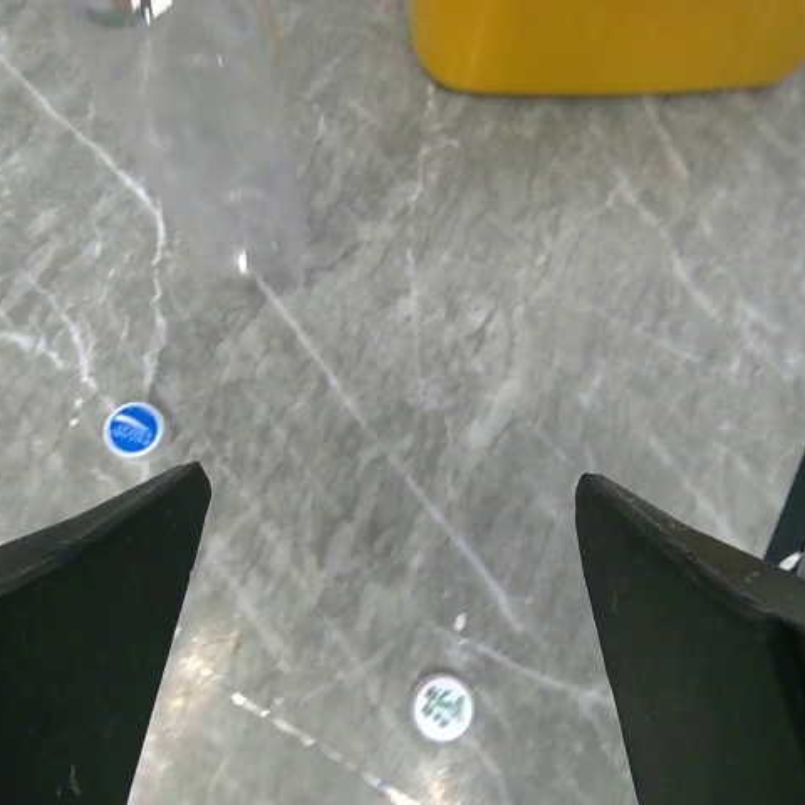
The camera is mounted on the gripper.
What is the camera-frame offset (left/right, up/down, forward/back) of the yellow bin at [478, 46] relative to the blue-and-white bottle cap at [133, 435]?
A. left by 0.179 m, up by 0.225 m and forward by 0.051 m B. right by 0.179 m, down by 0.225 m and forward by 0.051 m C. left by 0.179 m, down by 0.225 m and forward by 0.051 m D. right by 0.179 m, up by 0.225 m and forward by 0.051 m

D

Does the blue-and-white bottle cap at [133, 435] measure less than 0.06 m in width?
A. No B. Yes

B

